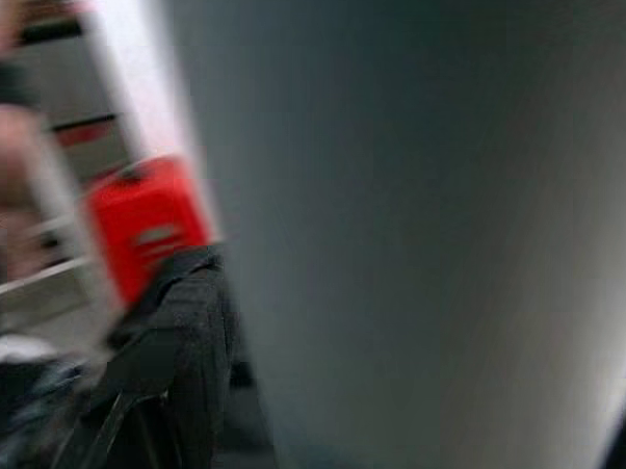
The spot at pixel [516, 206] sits 4 centimetres from the camera.
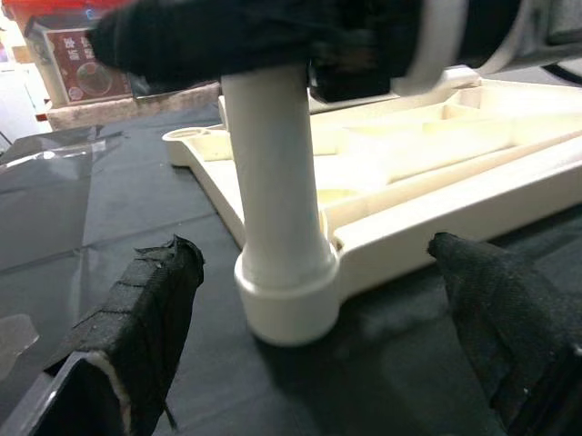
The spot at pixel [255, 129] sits 13 centimetres from the camera.
